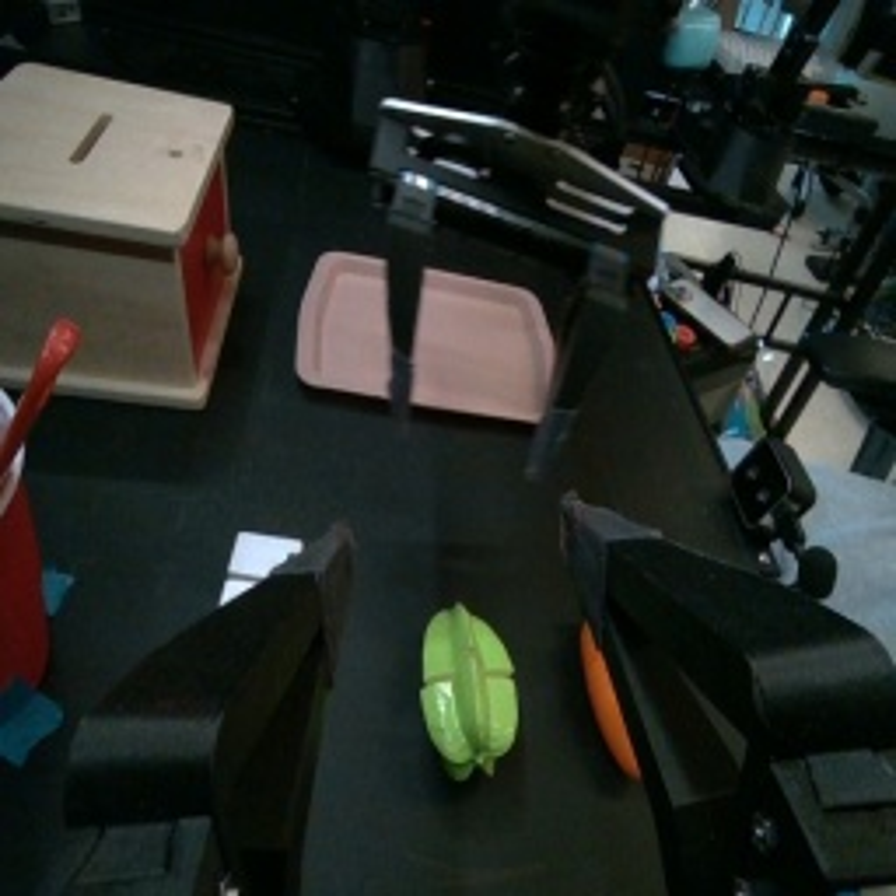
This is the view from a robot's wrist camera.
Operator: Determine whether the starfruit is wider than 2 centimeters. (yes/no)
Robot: Yes
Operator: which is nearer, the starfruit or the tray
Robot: The starfruit, by the look of it.
